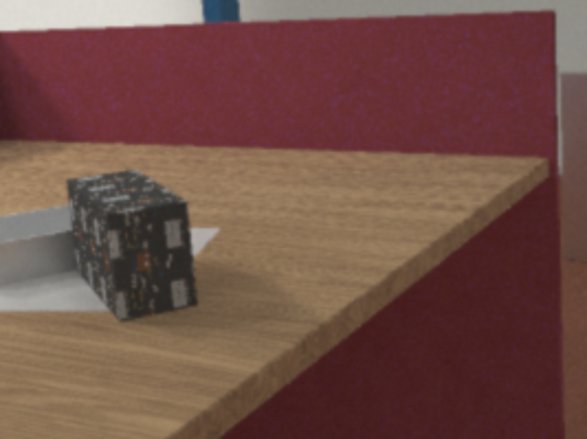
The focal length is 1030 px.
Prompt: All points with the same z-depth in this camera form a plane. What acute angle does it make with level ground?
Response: 75 deg

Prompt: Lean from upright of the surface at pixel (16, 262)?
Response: 0 deg

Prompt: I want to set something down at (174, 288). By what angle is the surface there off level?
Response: 90 deg

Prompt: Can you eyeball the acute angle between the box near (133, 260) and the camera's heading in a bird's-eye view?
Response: 22 deg

